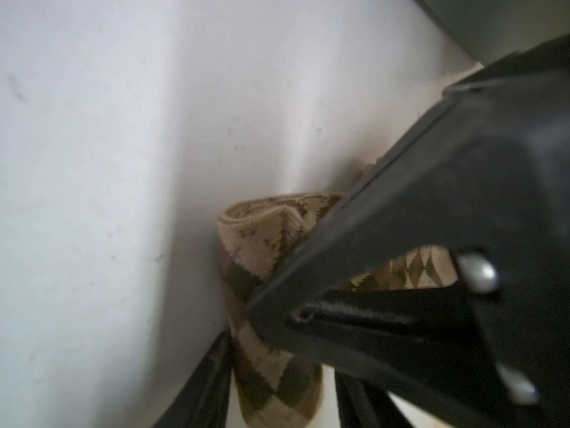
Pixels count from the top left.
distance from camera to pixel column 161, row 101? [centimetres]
6.5 cm

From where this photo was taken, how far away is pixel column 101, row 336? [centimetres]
6.9 cm

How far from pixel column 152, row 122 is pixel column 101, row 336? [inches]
2.3 in

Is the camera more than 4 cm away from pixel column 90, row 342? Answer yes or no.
yes

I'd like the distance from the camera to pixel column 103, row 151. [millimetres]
59 mm

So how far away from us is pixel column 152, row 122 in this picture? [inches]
2.6 in

